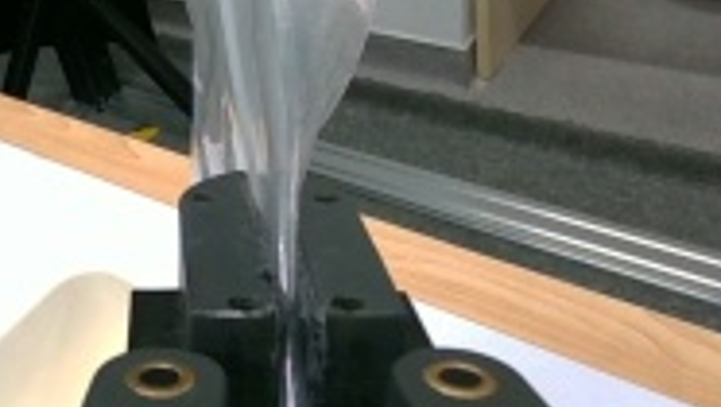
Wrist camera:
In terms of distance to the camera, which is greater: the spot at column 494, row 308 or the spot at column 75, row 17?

The spot at column 75, row 17.

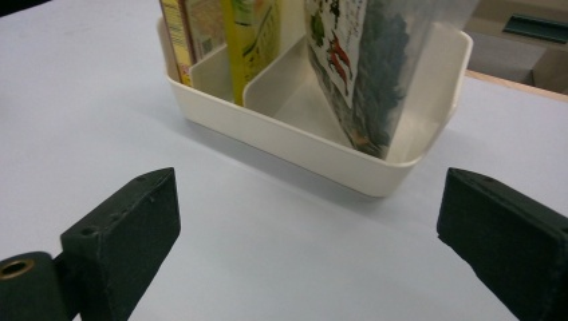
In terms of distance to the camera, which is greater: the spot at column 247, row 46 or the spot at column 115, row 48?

The spot at column 115, row 48.

